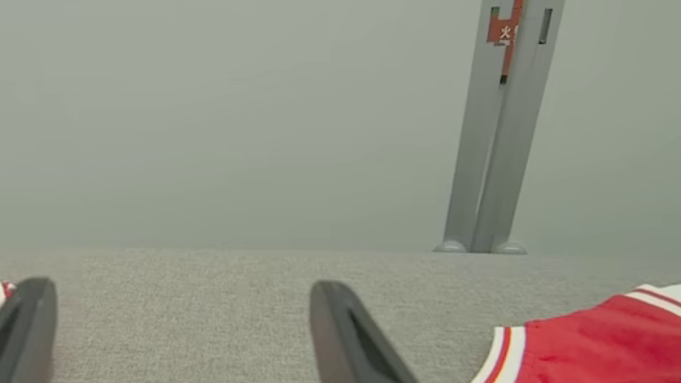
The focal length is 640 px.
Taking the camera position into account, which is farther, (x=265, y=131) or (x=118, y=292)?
(x=265, y=131)

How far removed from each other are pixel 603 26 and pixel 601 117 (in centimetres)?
9.4

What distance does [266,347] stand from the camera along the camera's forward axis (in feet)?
1.117

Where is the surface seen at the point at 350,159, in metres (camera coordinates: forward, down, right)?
(0.758, -0.036, 0.009)

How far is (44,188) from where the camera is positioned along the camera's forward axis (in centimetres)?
72.1

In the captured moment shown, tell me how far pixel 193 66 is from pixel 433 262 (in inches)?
14.54

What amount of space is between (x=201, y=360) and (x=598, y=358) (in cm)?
19.4

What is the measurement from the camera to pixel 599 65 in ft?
2.481

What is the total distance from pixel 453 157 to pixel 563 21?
6.54 inches

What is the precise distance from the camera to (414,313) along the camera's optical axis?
39.0 centimetres

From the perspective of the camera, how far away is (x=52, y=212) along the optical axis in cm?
73.3

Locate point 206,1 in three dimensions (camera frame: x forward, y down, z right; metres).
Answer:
(0.676, -0.198, -0.139)

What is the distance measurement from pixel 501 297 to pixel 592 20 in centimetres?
41.9

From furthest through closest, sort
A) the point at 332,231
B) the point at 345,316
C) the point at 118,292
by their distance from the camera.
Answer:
1. the point at 332,231
2. the point at 118,292
3. the point at 345,316

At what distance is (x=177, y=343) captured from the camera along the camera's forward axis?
1.097 ft

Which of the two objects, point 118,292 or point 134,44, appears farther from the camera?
point 134,44

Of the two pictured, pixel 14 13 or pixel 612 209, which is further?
pixel 612 209

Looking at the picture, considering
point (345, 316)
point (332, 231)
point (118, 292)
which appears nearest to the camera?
point (345, 316)

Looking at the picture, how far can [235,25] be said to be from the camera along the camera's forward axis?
27.12 inches

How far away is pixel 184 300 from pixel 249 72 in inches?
14.97

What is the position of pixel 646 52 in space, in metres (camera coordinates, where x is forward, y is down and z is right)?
(0.757, -0.136, 0.298)

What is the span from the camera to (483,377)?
32.4 centimetres

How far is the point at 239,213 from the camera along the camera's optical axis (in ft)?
2.505
